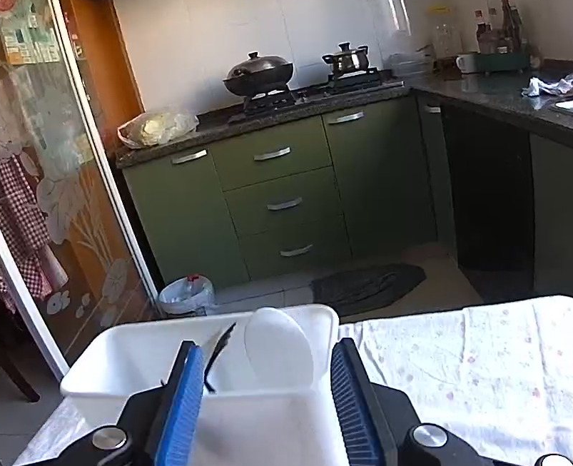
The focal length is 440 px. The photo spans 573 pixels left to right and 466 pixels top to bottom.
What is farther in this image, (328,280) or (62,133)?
(328,280)

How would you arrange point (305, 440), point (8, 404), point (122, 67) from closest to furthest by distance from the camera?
point (305, 440) < point (8, 404) < point (122, 67)

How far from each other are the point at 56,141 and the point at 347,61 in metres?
1.284

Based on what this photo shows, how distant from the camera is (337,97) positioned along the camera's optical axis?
5.743ft

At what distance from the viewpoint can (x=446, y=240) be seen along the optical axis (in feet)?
5.994

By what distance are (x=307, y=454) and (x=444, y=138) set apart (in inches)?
57.59

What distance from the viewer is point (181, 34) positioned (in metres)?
2.100

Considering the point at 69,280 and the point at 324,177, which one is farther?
the point at 324,177

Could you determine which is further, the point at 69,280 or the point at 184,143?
the point at 184,143

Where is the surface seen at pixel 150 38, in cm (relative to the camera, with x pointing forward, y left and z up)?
(210.0, 70.5, 104.4)

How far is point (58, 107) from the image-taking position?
1425mm

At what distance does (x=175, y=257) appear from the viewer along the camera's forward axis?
1965 mm

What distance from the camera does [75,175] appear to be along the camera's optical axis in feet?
4.826

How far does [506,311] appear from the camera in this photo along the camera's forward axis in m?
0.413

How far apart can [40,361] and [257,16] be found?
6.857 ft

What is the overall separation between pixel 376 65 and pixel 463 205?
3.489 ft

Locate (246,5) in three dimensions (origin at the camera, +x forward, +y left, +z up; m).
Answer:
(2.053, 0.192, 1.178)

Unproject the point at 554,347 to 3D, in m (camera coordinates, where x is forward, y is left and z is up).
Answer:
(0.342, -0.249, -0.103)

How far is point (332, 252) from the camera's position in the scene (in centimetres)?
197.7

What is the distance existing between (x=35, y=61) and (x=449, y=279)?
183.2cm

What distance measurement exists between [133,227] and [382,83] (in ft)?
4.161

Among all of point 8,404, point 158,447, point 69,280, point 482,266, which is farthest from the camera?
point 8,404

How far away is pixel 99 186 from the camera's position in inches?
65.12
